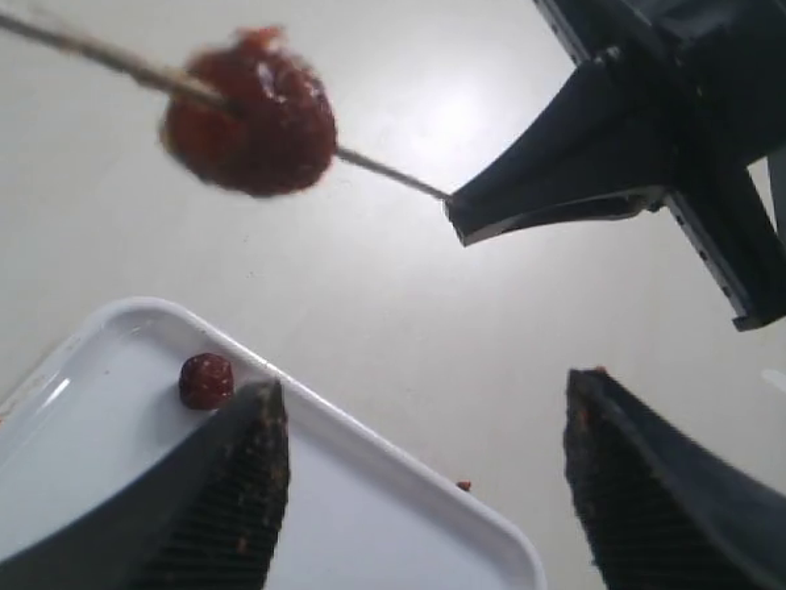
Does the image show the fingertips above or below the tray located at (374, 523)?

Above

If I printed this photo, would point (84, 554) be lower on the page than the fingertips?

Yes

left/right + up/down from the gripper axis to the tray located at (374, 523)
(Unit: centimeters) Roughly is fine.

Left 2 centimeters; down 16 centimeters

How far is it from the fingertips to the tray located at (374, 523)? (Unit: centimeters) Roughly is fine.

Roughly 22 centimeters

